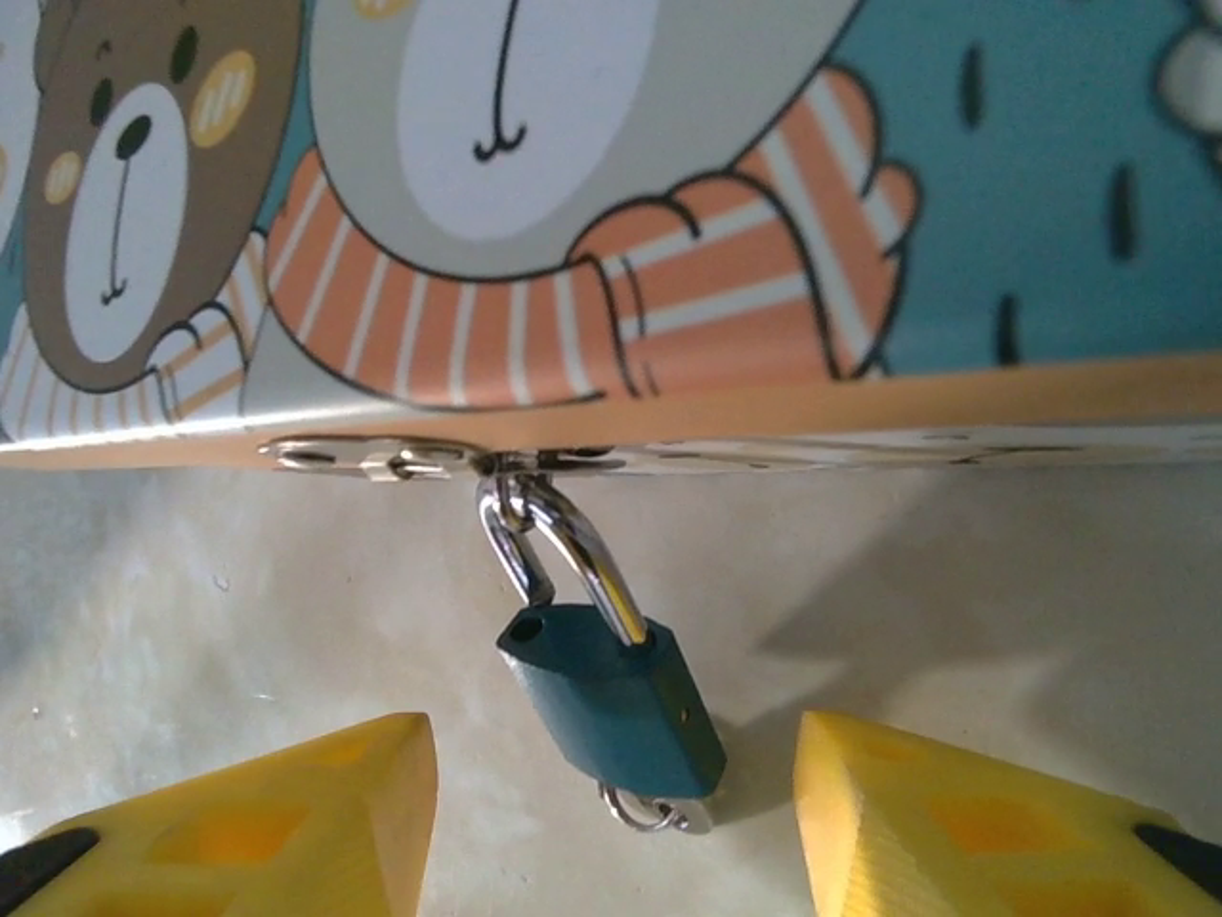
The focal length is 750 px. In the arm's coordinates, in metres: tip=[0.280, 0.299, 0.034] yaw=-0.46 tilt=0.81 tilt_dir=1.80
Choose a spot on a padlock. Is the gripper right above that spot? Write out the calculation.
Padlock: at (617, 698)
Where the gripper would land: (616, 750)
Offset right in the picture ≈ 0.007 m
Offset up in the picture ≈ 0.008 m
Picture right, in the arm's axes = (cos(yaw), sin(yaw)) = (cos(-0.46), sin(-0.46)) = (0.896, -0.444)
Picture up, in the arm's axes = (-sin(yaw), cos(yaw)) = (0.444, 0.896)
Move = offset right × picture right + offset up × picture up = 0.007 × (0.896, -0.444) + 0.008 × (0.444, 0.896) = (0.010, 0.004) m
New position = tip + move = (0.280, 0.299) + (0.010, 0.004) = (0.290, 0.303) m
Distance to move = √(0.010² + 0.004²) = 0.011 m
Lined up (within 0.02 m)? 0.011 < 0.02, so yes
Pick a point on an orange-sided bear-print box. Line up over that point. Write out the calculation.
Orange-sided bear-print box: at (629, 209)
Where the gripper would land: (616, 750)
Offset right in the picture ≈ 0.034 m
Offset up in the picture ≈ 0.040 m
Picture right, in the arm's axes = (cos(yaw), sin(yaw)) = (cos(-0.46), sin(-0.46)) = (0.896, -0.444)
Picture up, in the arm's axes = (-sin(yaw), cos(yaw)) = (0.444, 0.896)
Move = offset right × picture right + offset up × picture up = 0.034 × (0.896, -0.444) + 0.040 × (0.444, 0.896) = (0.048, 0.021) m
New position = tip + move = (0.280, 0.299) + (0.048, 0.021) = (0.328, 0.320) m
Distance to move = √(0.048² + 0.021²) = 0.052 m
Lined up before the move (within 0.02 m)? 0.052 ≥ 0.02, so no
